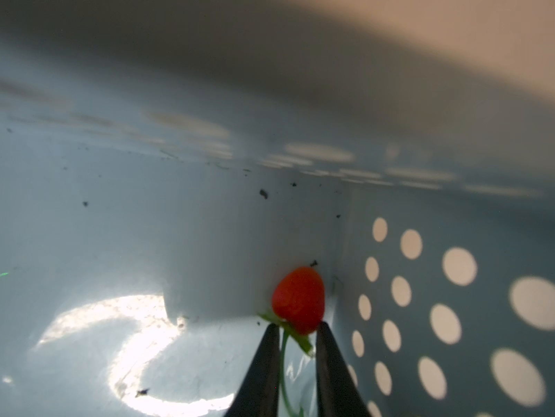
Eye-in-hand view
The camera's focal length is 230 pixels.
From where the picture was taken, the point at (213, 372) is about 10.6 centimetres away.
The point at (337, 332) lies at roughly 10.5 centimetres from the camera.
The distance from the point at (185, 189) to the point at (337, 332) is 8.7 centimetres.
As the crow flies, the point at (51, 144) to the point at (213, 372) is 10.2 centimetres.
